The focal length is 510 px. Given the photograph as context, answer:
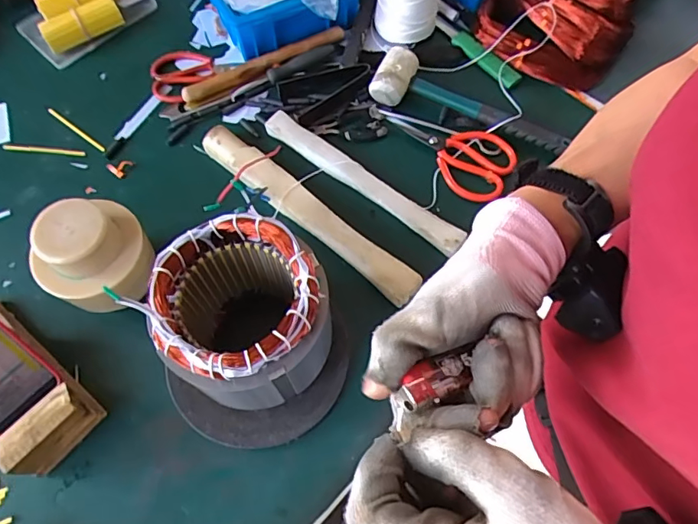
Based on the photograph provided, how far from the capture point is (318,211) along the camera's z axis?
613mm

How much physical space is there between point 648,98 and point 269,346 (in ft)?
1.042

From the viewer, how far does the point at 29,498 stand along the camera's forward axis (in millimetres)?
509

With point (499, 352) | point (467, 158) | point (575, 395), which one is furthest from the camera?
point (467, 158)

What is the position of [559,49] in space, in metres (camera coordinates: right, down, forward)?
(0.285, -0.289, 0.694)

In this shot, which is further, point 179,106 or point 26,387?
point 179,106

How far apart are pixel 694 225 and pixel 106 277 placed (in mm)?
495

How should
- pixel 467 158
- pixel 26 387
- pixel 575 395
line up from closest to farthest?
pixel 575 395, pixel 26 387, pixel 467 158

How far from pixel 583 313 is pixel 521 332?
7.0 centimetres

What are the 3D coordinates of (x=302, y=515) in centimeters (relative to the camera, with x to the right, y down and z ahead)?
(-4.6, 25.2, 50.8)

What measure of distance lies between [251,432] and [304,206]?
10.26 inches

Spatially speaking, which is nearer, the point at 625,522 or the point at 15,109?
the point at 625,522

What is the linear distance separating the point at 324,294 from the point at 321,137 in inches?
11.80

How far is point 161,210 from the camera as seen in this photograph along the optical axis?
647mm

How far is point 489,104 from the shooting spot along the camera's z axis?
2.287 ft

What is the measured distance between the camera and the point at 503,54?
2.340ft

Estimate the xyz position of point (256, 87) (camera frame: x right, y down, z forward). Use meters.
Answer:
(-0.127, -0.238, 0.697)

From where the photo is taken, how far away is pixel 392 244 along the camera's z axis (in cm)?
60.7

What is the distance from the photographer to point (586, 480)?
30.5cm

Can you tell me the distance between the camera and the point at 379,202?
2.069 feet

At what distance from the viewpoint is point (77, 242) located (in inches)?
19.02

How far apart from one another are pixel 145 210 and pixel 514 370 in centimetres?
53.3

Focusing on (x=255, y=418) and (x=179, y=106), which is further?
(x=179, y=106)
